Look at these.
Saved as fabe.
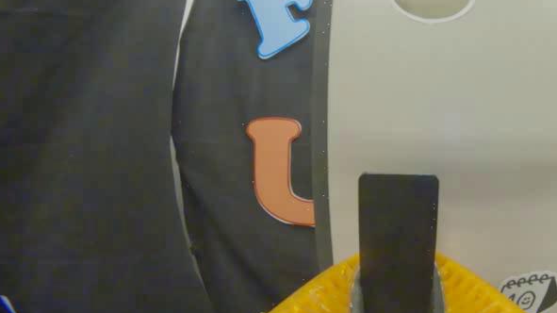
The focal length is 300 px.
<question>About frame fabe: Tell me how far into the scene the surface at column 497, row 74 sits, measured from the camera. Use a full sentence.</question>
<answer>Looking through the camera, the surface at column 497, row 74 is about 0.14 meters away.</answer>
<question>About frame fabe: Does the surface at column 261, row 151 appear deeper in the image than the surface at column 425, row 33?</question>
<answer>Yep.</answer>
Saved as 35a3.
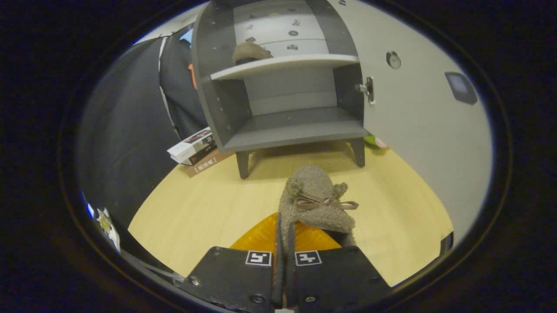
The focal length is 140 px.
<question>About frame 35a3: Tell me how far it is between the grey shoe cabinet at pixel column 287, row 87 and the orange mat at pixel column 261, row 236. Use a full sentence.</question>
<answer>The estimated distance from the orange mat at pixel column 261, row 236 to the grey shoe cabinet at pixel column 287, row 87 is 0.53 meters.</answer>
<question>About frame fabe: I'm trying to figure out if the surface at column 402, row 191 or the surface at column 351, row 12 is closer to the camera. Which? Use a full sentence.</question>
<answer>Comparing the surface at column 402, row 191 and the surface at column 351, row 12, the smaller distance from the camera belongs to the surface at column 402, row 191.</answer>
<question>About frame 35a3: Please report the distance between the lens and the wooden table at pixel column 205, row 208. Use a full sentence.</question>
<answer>Looking through the camera, the wooden table at pixel column 205, row 208 is about 0.29 meters away.</answer>
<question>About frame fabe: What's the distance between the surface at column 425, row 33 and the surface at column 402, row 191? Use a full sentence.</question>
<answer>The distance from the surface at column 425, row 33 to the surface at column 402, row 191 is 0.11 meters.</answer>
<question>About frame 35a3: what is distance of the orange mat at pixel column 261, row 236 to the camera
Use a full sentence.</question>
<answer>The range from the camera to the orange mat at pixel column 261, row 236 is 0.10 meters.</answer>
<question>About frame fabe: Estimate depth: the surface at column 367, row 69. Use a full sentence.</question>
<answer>The estimated depth of the surface at column 367, row 69 from the camera is 0.17 meters.</answer>
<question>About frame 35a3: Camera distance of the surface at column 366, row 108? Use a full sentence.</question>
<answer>The camera depth at the surface at column 366, row 108 is 0.23 meters.</answer>
